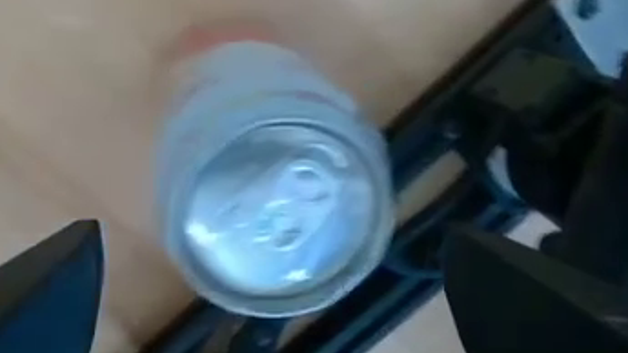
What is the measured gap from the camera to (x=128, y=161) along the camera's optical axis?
9.86 inches

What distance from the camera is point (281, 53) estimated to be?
23.9cm

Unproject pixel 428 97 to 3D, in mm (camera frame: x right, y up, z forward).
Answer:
(49, 35, 267)

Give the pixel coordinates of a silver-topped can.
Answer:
(275, 204)

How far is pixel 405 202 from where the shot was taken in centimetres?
27.7

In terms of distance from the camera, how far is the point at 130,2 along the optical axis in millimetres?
227

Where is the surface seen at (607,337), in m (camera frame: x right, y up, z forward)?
(0.033, -0.018, 0.074)

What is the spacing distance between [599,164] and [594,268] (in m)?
0.028

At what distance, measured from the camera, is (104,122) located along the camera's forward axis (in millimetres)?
242

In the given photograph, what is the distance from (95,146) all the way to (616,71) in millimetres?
195

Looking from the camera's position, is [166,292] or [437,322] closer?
[166,292]

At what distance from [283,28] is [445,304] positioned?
0.520 ft

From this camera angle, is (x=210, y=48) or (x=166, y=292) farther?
(x=166, y=292)

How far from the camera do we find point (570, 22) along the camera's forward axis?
0.245m

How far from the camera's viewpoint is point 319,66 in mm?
254

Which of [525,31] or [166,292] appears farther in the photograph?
[166,292]

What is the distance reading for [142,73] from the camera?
23.8 cm

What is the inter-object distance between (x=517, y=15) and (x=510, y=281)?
0.664ft
